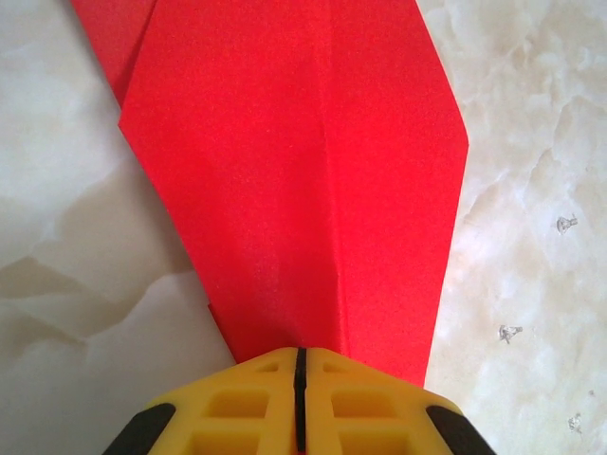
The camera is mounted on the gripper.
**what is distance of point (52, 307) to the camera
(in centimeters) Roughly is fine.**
7 cm

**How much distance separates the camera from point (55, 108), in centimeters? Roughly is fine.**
7 cm

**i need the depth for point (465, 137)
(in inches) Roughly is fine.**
5 in

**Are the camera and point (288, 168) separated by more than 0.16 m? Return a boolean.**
false

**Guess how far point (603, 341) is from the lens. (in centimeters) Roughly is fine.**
16 cm

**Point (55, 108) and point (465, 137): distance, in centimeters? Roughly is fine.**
11 cm

